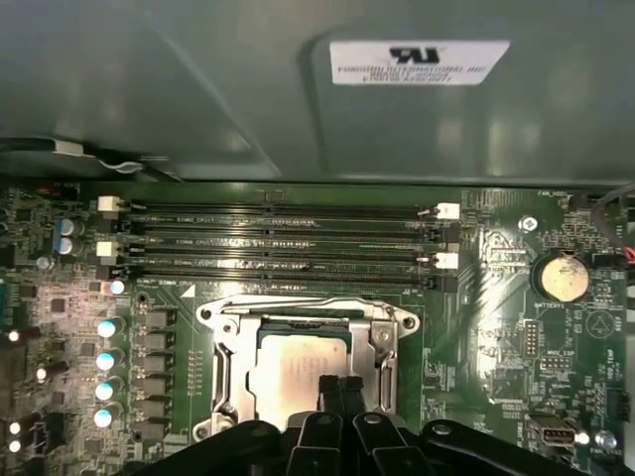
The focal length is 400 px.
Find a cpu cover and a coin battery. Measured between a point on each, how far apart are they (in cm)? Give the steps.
Cpu cover: at (230, 362), depth ≈ 17.9 cm
Coin battery: at (561, 279), depth ≈ 17.0 cm
Difference in the image plane ≈ 15.0 cm
Depth difference = 17.9 - 17.0 = 0.9 cm
Straight-line distance = sqrt(difference in the image plane^2 + depth difference^2) = sqrt(15.0^2 + 0.9^2) = 15.0 cm
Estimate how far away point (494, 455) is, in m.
0.096
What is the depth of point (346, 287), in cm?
18.0
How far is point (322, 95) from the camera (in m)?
0.089
